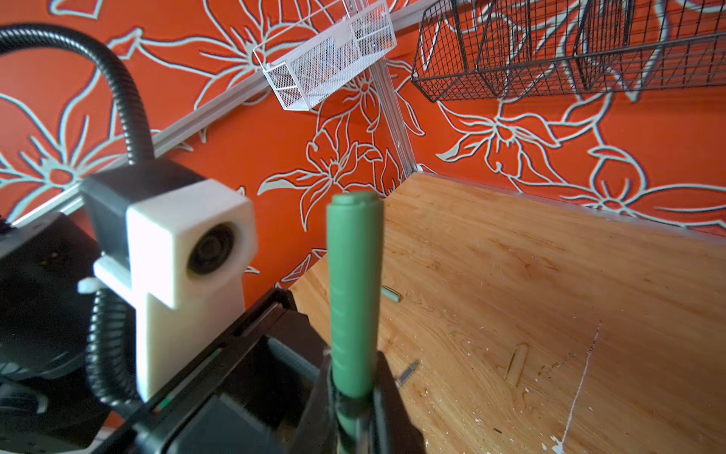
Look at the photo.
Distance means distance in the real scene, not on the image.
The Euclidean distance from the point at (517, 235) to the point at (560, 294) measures 13.5 centimeters.
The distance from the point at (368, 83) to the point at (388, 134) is 15.3 centimeters.
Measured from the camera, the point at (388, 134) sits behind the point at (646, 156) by 40.2 centimeters.
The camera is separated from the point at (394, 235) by 66.0 centimeters.
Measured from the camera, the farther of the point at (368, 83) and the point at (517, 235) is the point at (368, 83).
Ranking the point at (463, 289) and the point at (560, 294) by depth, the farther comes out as the point at (463, 289).
